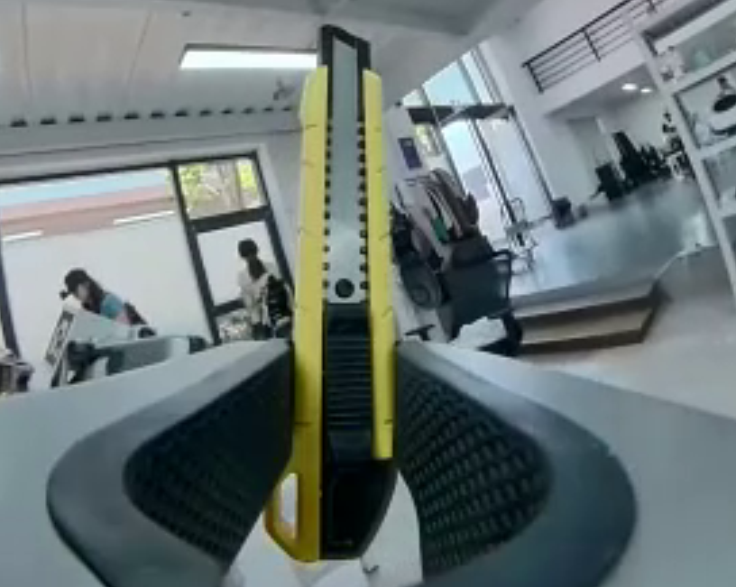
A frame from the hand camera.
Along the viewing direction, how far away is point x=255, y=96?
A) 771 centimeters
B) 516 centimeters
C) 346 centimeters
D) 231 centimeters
C
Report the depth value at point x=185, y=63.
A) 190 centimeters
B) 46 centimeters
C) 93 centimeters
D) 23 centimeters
A
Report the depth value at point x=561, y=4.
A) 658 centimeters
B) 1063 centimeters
A
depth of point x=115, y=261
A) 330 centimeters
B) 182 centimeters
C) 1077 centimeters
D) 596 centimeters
A
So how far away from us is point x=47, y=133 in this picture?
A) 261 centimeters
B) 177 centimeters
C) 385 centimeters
A
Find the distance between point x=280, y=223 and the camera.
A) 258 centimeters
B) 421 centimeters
B
